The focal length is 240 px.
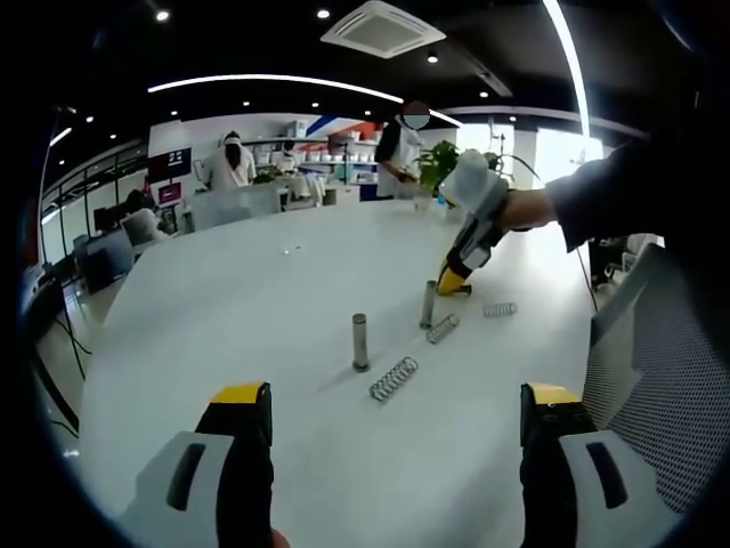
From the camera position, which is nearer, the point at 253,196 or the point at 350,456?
the point at 350,456

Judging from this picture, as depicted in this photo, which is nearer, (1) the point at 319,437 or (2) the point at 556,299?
(1) the point at 319,437

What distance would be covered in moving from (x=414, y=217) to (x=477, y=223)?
2.333 ft

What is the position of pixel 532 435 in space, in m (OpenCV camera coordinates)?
(0.054, 0.056, 0.061)

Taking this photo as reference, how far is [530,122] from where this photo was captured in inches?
121.92

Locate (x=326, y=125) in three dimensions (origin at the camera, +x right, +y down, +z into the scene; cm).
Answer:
(-109.5, -303.9, 388.4)

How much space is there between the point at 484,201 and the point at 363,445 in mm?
276

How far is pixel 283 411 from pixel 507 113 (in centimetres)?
521.2

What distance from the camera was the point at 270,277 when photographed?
40.6 centimetres

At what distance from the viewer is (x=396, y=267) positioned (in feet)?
1.56

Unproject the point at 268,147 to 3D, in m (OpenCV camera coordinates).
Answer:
(-1.909, -2.223, 3.239)

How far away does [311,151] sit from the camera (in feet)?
11.72

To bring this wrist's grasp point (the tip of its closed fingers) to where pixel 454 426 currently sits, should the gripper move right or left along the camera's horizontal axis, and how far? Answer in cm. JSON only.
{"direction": "right", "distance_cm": 5.5}

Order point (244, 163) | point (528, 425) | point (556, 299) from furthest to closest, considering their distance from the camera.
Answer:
point (244, 163)
point (556, 299)
point (528, 425)

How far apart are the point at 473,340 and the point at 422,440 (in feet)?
0.49

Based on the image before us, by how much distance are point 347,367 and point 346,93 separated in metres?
4.94

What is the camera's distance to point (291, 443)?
0.460ft

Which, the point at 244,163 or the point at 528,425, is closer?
the point at 528,425

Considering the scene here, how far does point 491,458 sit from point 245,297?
378mm

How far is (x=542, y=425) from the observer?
0.198ft

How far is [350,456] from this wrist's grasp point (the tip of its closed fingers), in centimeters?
7.5

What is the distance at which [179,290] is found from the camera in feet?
1.07

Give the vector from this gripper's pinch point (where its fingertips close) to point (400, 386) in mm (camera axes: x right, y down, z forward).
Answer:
(13, 38, 90)

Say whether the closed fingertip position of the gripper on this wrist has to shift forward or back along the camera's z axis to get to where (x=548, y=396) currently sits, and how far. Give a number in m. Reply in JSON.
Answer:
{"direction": "back", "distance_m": 0.039}

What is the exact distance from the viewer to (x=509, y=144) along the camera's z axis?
356.9 centimetres

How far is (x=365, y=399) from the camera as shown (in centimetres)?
19.0

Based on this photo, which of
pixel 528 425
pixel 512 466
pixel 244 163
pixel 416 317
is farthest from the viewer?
pixel 244 163
